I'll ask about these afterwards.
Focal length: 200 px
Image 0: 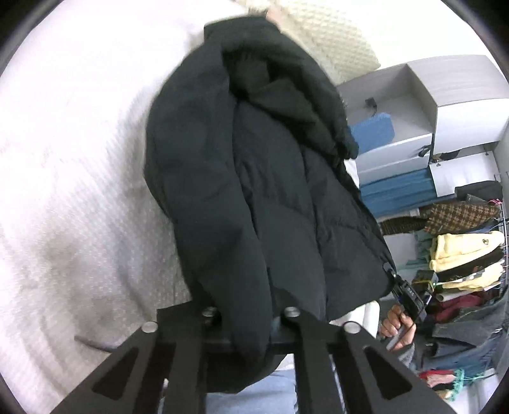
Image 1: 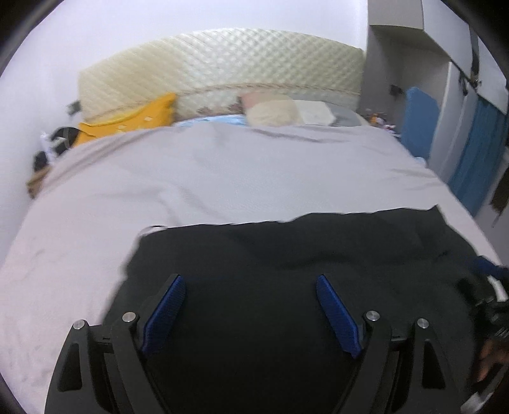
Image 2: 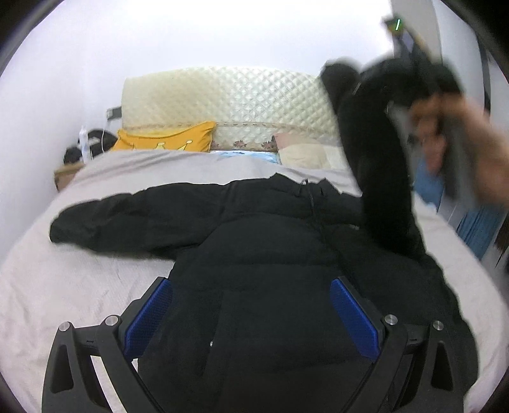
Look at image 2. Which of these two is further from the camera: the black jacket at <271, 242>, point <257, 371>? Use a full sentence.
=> Between the black jacket at <271, 242> and point <257, 371>, the one lying at greater depth is the black jacket at <271, 242>.
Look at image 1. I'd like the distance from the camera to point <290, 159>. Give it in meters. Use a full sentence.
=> The distance between the lens and point <290, 159> is 0.518 metres.
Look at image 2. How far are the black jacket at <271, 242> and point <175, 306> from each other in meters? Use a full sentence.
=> The real-world distance between the black jacket at <271, 242> and point <175, 306> is approximately 0.188 metres.
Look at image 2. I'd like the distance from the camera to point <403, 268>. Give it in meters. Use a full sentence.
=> Looking through the camera, point <403, 268> is about 0.292 metres away.
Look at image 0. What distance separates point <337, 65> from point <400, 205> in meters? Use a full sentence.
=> Taking depth into account, point <337, 65> and point <400, 205> are 1.610 metres apart.
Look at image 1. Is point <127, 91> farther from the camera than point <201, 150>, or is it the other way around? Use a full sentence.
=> Between point <127, 91> and point <201, 150>, the one lying at greater depth is point <127, 91>.
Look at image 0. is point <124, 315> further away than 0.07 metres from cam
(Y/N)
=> Y.
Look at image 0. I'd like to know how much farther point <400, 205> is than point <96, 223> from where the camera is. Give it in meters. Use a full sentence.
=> The camera's distance to point <400, 205> is greater than its distance to point <96, 223> by 1.586 metres.
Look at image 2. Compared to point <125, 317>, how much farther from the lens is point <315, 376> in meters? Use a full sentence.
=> Point <315, 376> is farther from the camera than point <125, 317> by 0.085 metres.
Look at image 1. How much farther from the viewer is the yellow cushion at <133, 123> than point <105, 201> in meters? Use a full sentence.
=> Relative to point <105, 201>, the yellow cushion at <133, 123> is further back by 0.307 metres.
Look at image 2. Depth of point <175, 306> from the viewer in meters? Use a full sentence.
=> The distance from the camera to point <175, 306> is 0.231 metres.
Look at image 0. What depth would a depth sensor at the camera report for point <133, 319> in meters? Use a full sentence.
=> The estimated depth of point <133, 319> from the camera is 0.142 metres.
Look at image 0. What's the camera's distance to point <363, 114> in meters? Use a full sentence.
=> Looking through the camera, point <363, 114> is about 1.299 metres away.
